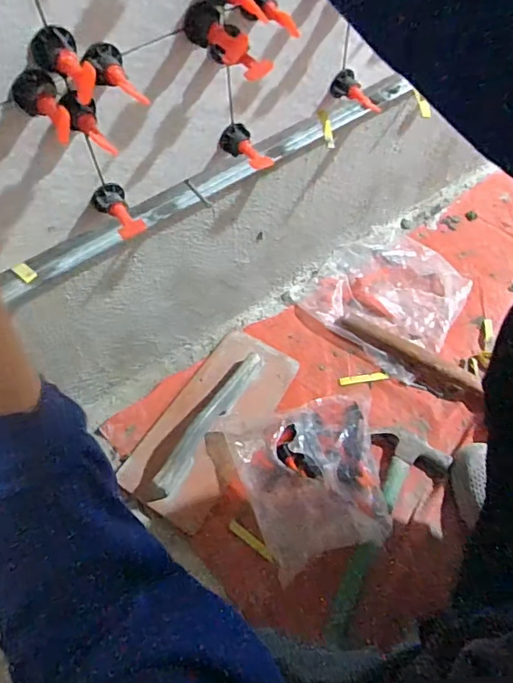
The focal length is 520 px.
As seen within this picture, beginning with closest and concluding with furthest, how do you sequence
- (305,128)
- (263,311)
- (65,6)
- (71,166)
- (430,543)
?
(65,6), (71,166), (305,128), (430,543), (263,311)

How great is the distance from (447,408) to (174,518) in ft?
1.474

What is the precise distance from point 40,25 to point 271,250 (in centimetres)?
48.5

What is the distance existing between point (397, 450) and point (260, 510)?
222 millimetres

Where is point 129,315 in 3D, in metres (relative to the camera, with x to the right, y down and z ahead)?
(-0.171, -0.035, 0.698)

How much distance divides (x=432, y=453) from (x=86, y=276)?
1.771 feet

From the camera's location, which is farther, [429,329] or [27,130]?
[429,329]

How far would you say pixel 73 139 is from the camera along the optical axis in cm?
44.6

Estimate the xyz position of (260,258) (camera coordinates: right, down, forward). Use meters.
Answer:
(0.006, -0.129, 0.809)

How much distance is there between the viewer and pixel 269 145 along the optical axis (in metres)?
0.609

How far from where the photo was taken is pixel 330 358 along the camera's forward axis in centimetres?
87.2

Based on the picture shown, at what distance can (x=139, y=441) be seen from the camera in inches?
31.50

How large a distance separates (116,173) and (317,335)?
0.481 meters

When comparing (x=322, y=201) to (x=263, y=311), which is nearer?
(x=322, y=201)

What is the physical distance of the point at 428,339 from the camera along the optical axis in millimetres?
881

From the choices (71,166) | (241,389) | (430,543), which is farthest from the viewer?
(241,389)

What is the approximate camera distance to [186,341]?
84.9 cm

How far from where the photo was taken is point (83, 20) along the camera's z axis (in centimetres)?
38.0

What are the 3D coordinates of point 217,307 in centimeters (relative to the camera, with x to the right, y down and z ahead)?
(-6.2, -5.5, 84.2)

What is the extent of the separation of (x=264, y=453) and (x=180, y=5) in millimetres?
551

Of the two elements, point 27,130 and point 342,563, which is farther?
point 342,563

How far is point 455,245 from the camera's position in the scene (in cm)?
100.1

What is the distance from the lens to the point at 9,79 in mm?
377
